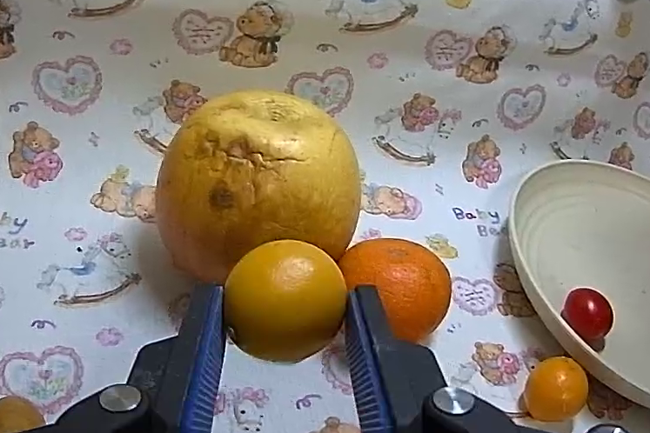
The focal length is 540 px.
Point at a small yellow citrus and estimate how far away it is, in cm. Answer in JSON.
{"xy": [286, 310], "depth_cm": 11.3}
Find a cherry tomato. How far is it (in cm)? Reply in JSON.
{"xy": [587, 313], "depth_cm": 21.5}
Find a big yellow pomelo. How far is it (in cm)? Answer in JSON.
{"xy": [258, 184], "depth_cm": 19.2}
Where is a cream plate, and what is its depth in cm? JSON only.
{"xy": [570, 223], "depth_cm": 29.4}
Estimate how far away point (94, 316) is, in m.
0.211
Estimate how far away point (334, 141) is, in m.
0.212
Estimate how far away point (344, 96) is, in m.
0.288
